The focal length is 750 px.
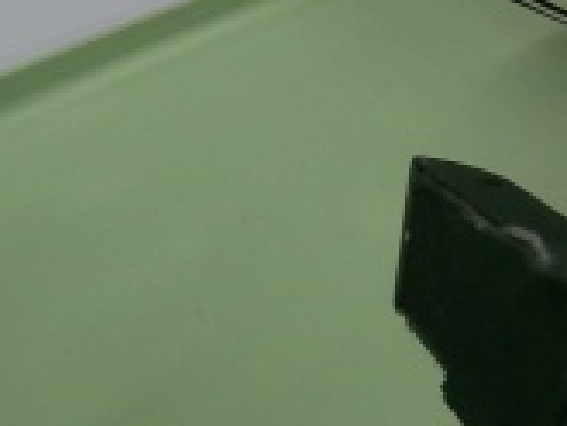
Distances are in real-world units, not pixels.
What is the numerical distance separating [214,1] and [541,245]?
212 mm

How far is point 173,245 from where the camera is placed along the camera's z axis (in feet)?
0.67

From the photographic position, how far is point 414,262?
103 millimetres

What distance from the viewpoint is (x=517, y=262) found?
84mm

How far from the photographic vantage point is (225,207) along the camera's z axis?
216mm

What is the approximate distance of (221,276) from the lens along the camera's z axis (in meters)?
0.20

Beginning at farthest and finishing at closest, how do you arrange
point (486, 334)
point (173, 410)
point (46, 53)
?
point (46, 53), point (173, 410), point (486, 334)

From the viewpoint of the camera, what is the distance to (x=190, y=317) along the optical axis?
19.0cm

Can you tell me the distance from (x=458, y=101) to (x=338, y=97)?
0.139ft

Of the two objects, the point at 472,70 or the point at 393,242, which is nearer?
the point at 393,242

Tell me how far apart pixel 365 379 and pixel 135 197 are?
7.8cm

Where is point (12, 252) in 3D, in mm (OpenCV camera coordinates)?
(-72, 11, 189)

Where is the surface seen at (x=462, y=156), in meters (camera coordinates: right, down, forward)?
(0.054, -0.019, 0.253)

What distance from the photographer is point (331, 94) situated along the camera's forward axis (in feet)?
0.86

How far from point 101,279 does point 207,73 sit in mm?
94

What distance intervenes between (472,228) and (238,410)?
4.02 inches

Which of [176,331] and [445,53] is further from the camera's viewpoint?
[445,53]

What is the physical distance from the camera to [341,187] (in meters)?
0.23

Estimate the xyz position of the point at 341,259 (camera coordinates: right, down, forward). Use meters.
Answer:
(0.015, 0.012, 0.214)

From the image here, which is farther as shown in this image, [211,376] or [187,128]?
[187,128]

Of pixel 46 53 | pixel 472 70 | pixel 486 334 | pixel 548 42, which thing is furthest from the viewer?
pixel 548 42

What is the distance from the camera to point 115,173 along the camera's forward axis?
21.6 cm

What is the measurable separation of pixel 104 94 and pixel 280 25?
0.08 m
